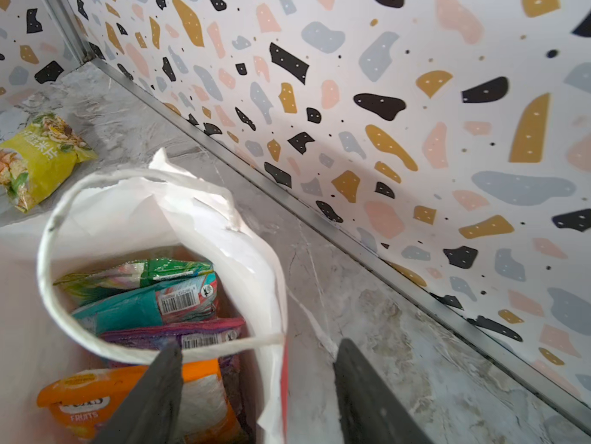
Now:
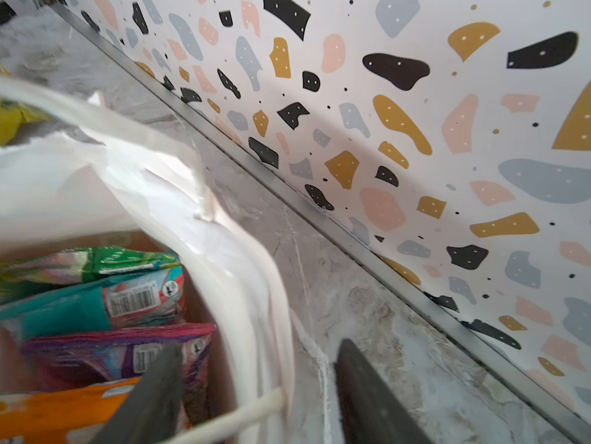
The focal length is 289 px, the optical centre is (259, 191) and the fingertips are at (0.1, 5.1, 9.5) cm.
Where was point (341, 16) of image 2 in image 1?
[333, 67]
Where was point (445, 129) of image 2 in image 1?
[425, 149]
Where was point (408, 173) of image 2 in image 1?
[402, 187]
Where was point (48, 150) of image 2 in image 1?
[128, 187]
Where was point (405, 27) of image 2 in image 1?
[383, 74]
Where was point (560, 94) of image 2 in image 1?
[505, 121]
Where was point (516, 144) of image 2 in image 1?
[481, 160]
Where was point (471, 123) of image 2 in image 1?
[444, 144]
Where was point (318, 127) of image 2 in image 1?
[323, 152]
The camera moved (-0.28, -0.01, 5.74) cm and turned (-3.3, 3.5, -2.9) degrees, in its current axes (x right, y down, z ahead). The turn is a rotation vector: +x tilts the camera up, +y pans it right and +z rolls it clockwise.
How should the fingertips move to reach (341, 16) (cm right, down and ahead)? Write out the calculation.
Match in image 1: (333, 67)
Lens distortion: small
With the camera's turn undone = (333, 67) rotated by (3.3, -3.5, 2.9) degrees = (323, 52)
Disparity in y = 52 - 16 = 36 px
Pixels from centre = 52 - 191 = -139 px
Depth = (focal length * move down - pixels from centre * move ahead) / disparity = (289 * (-0.01) - (-139) * 5.74) / 36 = (-2.89 - (-797.86)) / 36 = 794.97 / 36 = 22.1 cm
Right of the camera ≈ 6.3 cm
Down from the camera ≈ -12.5 cm
Offset = (right, down, depth) - fingertips = (6.3, -12.5, 22.1) - (0.1, 5.1, 9.5) = (6.2, -17.6, 12.6) cm
If I closed now, would that point be between the fingertips? no
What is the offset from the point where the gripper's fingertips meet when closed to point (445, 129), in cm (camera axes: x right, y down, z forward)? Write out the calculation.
Match in image 1: (425, 149)
Lens distortion: small
With the camera's turn undone = (425, 149) rotated by (3.3, -3.5, 2.9) degrees = (406, 141)
Disparity in x = 406 - 445 = -39 px
Pixels from centre = 406 - 259 = 147 px
Depth = (focal length * move right - pixels from centre * move ahead) / disparity = (289 * (-0.28) - 147 * 5.74) / (-39) = (-80.92 - 843.78) / (-39) = -924.7 / (-39) = 23.7 cm
Right of the camera ≈ 15.3 cm
Down from the camera ≈ -4.8 cm
Offset = (right, down, depth) - fingertips = (15.3, -4.8, 23.7) - (0.1, 5.1, 9.5) = (15.2, -9.9, 14.2) cm
If I closed now, would that point be between the fingertips? no
